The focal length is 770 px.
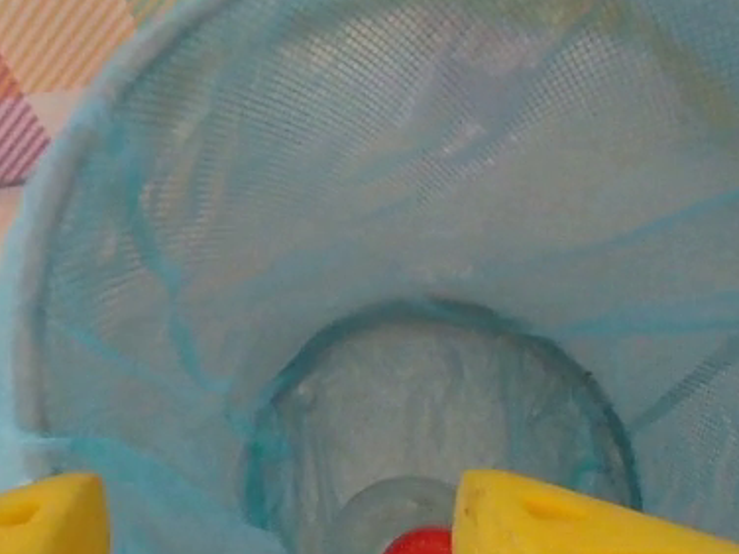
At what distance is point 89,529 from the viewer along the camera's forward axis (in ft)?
0.27

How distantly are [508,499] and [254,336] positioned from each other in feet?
0.96

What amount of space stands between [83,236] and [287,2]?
0.10m

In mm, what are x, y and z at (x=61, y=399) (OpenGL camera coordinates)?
(-79, -32, -192)

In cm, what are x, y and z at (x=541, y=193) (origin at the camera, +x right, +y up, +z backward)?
(7.4, 3.7, -34.9)

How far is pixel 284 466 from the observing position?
0.45 metres

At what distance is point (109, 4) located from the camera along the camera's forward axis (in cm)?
43.2

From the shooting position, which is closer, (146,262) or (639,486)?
(146,262)

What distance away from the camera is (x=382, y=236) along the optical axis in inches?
14.79

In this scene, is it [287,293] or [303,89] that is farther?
[287,293]

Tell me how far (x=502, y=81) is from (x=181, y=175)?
134 mm

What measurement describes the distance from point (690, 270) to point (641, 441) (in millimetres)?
131

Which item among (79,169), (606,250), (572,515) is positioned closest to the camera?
(572,515)

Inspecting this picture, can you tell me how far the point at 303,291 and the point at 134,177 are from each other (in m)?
0.17

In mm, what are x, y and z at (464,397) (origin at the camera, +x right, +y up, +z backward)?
(55, -70, -473)

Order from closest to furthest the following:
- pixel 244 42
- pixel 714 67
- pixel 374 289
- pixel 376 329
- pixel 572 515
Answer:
pixel 572 515
pixel 244 42
pixel 714 67
pixel 374 289
pixel 376 329

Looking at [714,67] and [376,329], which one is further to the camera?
[376,329]

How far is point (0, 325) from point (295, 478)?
277mm

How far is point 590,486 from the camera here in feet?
1.48

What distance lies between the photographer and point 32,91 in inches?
18.96

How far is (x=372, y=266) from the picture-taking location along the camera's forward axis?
0.40 metres

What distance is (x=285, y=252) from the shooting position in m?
0.34

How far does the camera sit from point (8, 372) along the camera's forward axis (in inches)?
7.39
